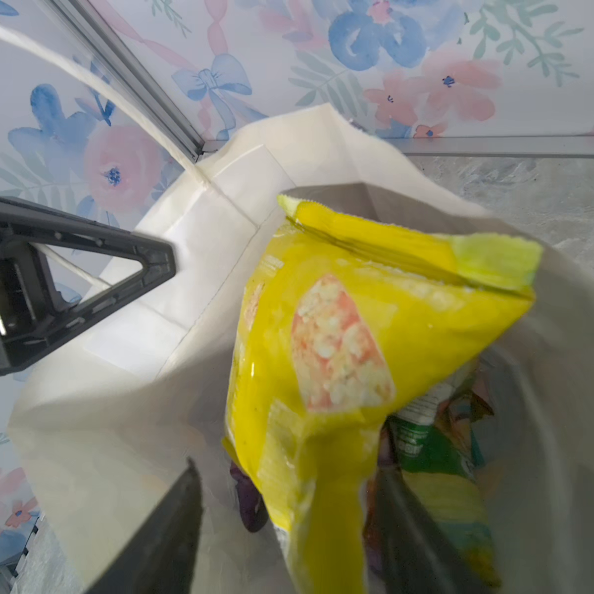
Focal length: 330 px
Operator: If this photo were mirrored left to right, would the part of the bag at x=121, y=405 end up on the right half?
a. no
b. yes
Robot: b. yes
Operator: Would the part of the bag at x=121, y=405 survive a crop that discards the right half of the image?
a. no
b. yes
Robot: b. yes
